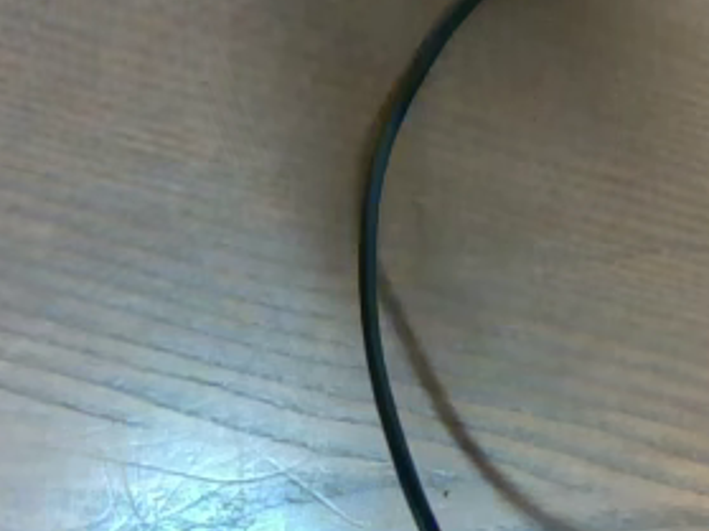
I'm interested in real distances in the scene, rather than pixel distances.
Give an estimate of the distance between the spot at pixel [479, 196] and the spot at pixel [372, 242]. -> around 0.035 m
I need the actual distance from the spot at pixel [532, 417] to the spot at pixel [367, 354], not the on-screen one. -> around 0.055 m
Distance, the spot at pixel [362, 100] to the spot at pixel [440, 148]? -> around 0.027 m
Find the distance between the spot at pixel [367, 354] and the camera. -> around 0.251 m
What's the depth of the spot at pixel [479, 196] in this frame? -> around 0.251 m
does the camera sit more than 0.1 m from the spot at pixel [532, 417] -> yes
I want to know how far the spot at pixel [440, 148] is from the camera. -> around 0.251 m
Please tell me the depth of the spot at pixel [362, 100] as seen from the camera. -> around 0.250 m
